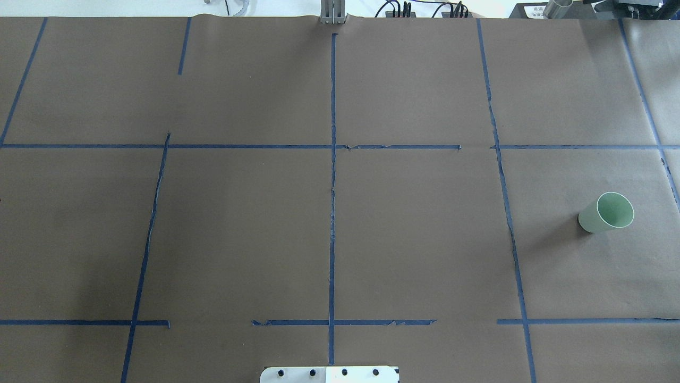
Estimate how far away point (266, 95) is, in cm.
94.6
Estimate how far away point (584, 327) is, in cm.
75.8
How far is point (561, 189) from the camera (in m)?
0.861
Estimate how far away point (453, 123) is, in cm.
92.4
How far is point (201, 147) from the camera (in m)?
0.893
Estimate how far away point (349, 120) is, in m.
0.926
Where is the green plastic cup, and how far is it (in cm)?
(611, 210), 80.5 cm
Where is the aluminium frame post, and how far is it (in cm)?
(332, 11), 99.2 cm
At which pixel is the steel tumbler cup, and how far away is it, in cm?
(553, 10), 107.7 cm
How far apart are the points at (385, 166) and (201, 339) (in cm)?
54.0
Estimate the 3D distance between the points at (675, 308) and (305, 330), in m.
0.766
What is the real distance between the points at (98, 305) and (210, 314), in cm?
23.1
